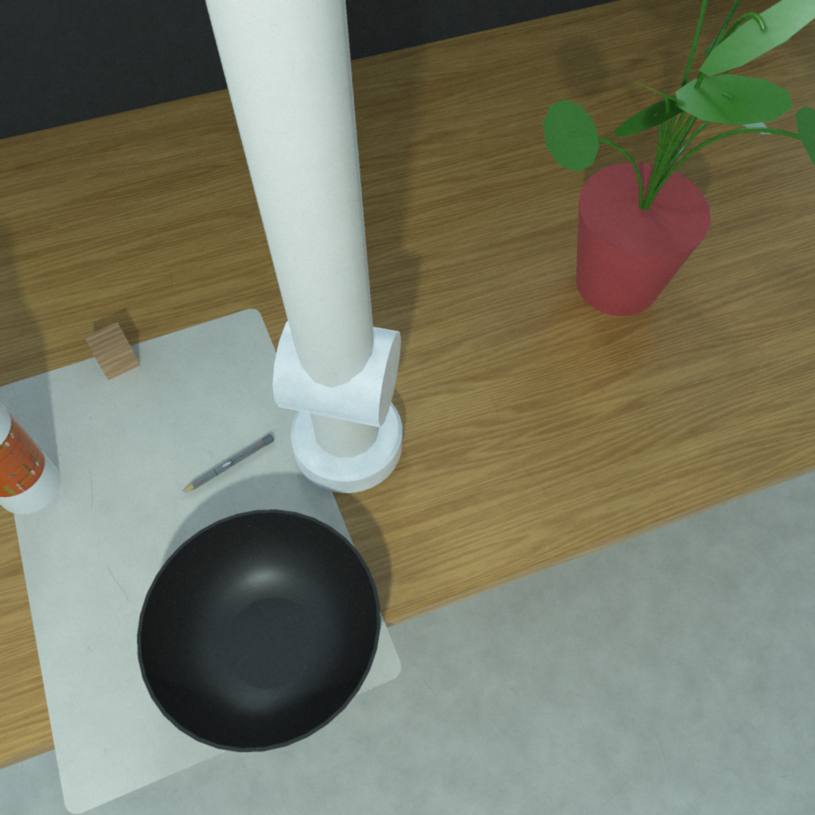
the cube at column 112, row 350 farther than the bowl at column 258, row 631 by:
0.113 meters.
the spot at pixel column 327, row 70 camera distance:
0.376 meters.
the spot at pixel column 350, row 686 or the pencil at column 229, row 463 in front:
The spot at pixel column 350, row 686.
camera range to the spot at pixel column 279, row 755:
1.385 meters.
